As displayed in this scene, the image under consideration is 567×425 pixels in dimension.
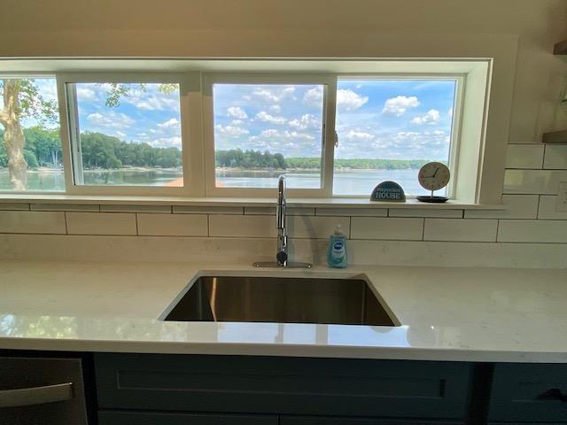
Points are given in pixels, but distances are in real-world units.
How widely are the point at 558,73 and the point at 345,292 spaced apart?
1.13m

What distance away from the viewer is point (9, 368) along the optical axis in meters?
0.75

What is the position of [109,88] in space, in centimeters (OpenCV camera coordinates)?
(-76, -54, 138)

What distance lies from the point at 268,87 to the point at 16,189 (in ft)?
4.11

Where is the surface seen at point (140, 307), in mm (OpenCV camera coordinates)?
(-405, 269, 891)

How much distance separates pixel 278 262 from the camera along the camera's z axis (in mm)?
1229

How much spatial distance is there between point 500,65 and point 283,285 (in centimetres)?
114

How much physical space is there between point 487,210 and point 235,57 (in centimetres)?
113

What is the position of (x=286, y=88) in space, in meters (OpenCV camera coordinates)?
(0.01, -0.54, 1.36)

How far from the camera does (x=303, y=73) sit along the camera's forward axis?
133 cm

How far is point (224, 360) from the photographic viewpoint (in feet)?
2.44

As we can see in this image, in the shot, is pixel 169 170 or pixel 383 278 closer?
pixel 383 278

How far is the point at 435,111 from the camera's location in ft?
4.54

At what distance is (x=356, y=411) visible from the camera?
0.76 meters

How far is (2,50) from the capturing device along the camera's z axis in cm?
117

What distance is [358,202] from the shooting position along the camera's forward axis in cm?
129

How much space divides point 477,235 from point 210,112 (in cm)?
121

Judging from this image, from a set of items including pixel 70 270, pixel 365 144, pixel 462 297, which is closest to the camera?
pixel 462 297

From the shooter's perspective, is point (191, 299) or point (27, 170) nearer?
point (191, 299)

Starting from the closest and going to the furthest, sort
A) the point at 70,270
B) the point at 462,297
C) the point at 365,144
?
the point at 462,297 < the point at 70,270 < the point at 365,144

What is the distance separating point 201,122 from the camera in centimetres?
133

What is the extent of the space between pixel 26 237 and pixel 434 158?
1.80 metres
